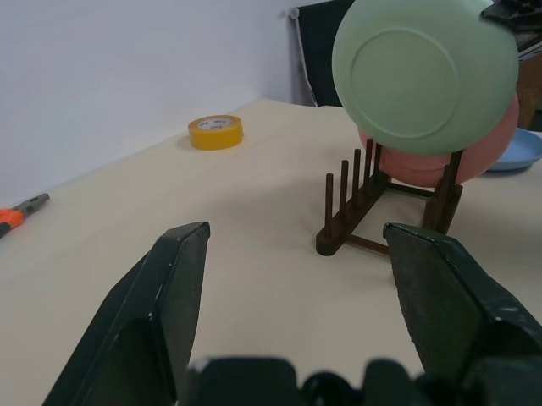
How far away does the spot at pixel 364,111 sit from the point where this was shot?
It's 30.0 centimeters away.

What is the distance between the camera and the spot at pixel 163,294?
Maybe 6.3 centimeters.

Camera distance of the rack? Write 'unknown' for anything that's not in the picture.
It's roughly 39.1 centimeters from the lens.

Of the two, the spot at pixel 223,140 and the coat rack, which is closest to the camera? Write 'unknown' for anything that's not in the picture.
unknown

